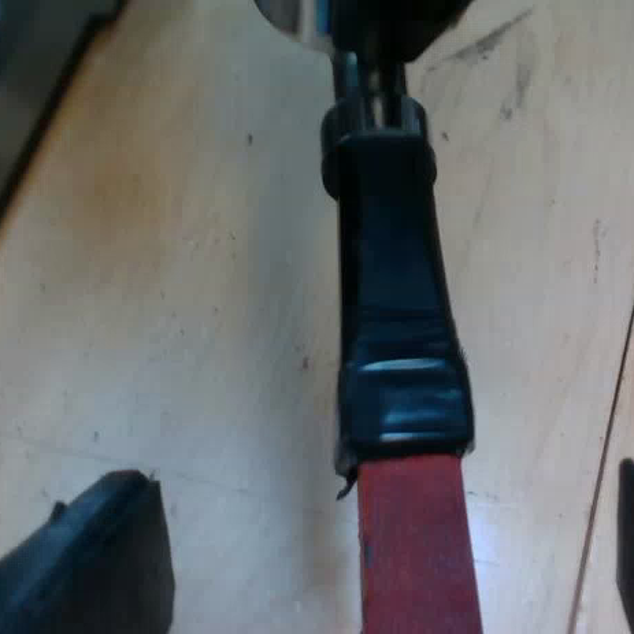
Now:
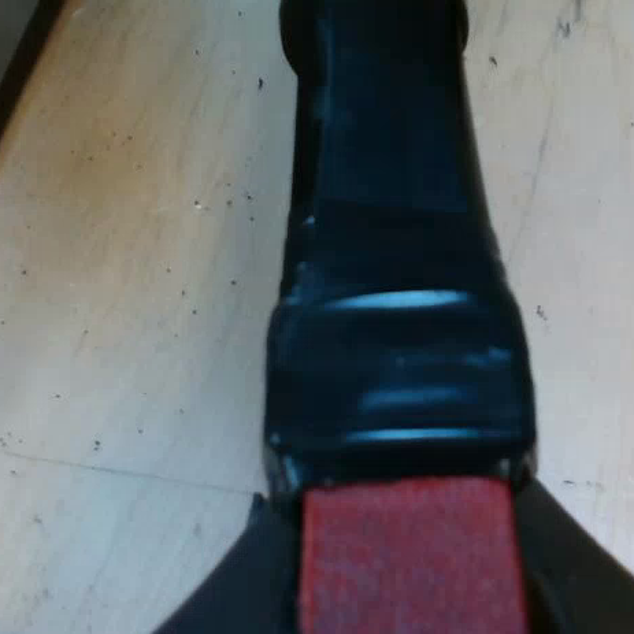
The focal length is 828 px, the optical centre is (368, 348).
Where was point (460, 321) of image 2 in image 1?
moved
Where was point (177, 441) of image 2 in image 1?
[161, 438]
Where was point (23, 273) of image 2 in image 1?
[42, 286]
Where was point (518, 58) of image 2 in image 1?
[467, 135]
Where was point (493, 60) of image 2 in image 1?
[446, 137]
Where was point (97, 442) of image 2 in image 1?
[96, 434]
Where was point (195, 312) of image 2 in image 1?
[182, 332]
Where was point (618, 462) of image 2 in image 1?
[512, 479]
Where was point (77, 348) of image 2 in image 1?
[84, 355]
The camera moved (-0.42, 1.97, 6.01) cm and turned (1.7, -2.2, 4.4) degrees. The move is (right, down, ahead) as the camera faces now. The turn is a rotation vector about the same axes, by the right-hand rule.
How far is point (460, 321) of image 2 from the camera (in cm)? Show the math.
In image 1: it moved, so can't triangulate
Estimated depth ~ 8.9 cm
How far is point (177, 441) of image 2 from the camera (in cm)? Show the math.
In image 1: (161, 438)
Lens distortion: small
With the camera's turn undone = (161, 438) rotated by (-1.7, 2.2, -4.4) degrees = (202, 476)
Shift in y = 476 - 441 = 35 px
Pixels from centre = 476 - 348 = 128 px
Depth = (focal length * move down - pixels from centre * move ahead) / shift = (828 * 1.97 - 128 * 6.01) / 35 = (1631.16 - 769.28) / 35 = 861.88 / 35 = 24.6 cm
